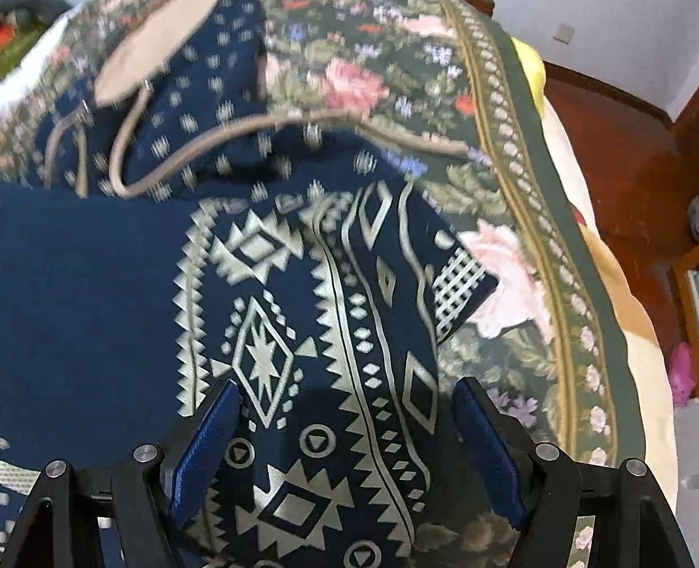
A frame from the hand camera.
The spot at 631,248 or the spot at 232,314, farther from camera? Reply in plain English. The spot at 631,248 is the farther one.
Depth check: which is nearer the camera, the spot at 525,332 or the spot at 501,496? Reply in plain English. The spot at 501,496 is closest.
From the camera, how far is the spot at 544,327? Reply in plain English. Around 128mm.
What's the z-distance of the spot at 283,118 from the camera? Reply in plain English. The camera is 155mm from the spot at 283,118.
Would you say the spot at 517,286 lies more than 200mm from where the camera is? No.
